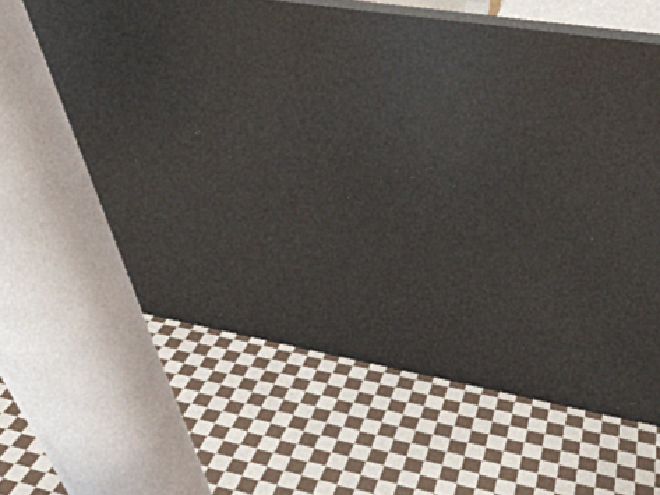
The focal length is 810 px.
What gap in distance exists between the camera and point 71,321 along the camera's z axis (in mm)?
308

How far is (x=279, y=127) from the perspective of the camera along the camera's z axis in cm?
68.9

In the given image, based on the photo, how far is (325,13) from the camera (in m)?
0.620

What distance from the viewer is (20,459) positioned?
2.315ft

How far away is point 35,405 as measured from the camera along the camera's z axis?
33.0cm

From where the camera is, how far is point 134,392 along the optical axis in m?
0.341

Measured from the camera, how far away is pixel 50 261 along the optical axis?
0.959ft

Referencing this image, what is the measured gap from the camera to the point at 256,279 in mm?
793

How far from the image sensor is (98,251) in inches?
12.14
